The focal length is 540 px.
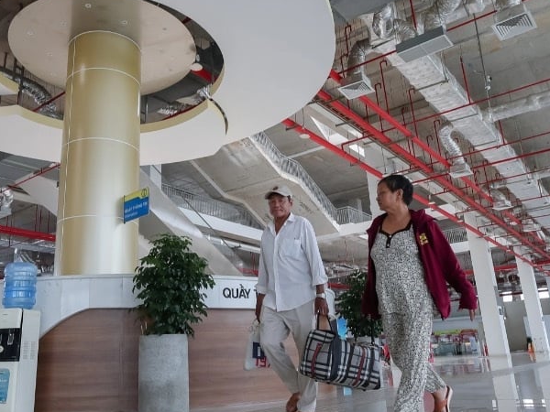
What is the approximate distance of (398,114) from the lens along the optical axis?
14858 mm

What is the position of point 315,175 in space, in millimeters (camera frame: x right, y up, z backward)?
(1637, 1295, -22666)

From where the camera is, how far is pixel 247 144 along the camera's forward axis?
52.3 ft

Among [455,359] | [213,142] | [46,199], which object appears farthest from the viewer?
[455,359]

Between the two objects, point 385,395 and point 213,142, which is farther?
point 213,142

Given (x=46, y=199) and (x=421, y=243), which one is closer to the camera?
(x=421, y=243)

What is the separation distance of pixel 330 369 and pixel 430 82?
7.65 meters

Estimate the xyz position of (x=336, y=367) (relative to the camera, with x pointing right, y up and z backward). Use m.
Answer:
(0.34, -0.91, -3.12)

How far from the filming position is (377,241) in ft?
10.7

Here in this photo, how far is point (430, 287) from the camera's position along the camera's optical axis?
10.1 feet

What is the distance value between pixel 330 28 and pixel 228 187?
47.3 ft

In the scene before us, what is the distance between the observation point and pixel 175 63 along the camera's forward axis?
27.5 feet

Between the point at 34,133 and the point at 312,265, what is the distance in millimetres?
6528

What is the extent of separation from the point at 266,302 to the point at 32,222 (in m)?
21.7

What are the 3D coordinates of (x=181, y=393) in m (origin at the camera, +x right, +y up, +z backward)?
(-0.79, -1.55, -4.45)

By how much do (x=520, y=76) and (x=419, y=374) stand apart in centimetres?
1240

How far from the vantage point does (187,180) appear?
21012 millimetres

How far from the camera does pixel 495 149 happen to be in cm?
1283

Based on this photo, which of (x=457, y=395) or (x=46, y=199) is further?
(x=46, y=199)

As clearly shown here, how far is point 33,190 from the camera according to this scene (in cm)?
1466

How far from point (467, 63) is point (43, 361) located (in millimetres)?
11417

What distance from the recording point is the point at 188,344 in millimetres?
5017

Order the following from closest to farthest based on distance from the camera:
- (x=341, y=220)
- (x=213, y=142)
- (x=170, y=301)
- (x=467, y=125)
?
(x=170, y=301), (x=213, y=142), (x=467, y=125), (x=341, y=220)
